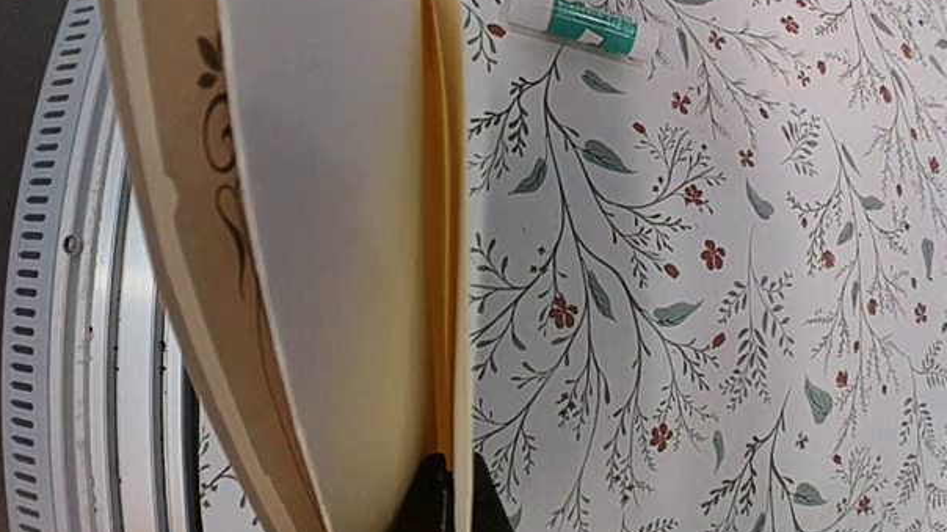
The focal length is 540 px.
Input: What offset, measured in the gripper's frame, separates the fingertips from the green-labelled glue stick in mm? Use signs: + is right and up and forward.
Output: 58, 59, 239
